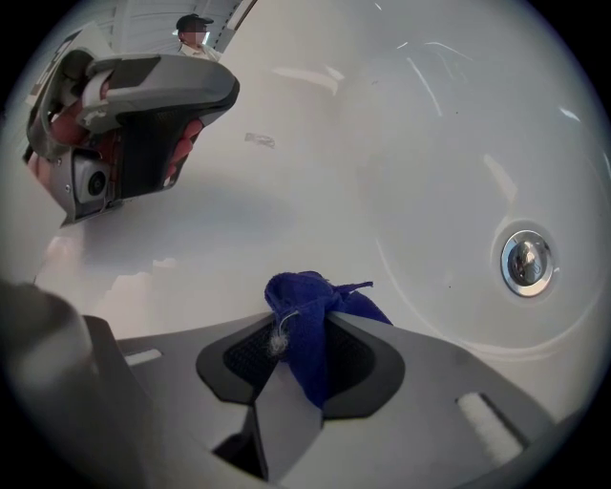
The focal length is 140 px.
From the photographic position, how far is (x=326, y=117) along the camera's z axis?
1.186 ft

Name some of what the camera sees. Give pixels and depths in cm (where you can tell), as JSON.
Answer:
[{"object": "drain", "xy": [525, 261]}, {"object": "small blue cloth", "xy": [320, 359], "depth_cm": 8.4}]

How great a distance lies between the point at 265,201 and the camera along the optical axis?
0.188m

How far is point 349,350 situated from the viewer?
7.1cm

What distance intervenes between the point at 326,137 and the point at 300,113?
0.109 m

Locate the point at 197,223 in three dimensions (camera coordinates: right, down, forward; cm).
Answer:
(-12.4, -2.2, 14.1)

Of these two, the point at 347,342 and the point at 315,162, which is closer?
the point at 347,342

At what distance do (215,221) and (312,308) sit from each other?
143 mm

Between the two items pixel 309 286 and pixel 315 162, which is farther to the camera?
pixel 315 162

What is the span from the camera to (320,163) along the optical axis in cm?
26.7

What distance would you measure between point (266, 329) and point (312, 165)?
269 mm

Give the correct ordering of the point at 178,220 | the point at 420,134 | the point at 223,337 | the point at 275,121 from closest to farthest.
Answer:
1. the point at 223,337
2. the point at 178,220
3. the point at 420,134
4. the point at 275,121

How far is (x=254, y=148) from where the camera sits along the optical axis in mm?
219

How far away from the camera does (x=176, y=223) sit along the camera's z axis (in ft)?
0.430

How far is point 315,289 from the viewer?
0.333 feet

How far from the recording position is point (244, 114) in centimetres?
23.8

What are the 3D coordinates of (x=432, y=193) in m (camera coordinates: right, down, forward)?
(0.189, -0.072, 0.167)
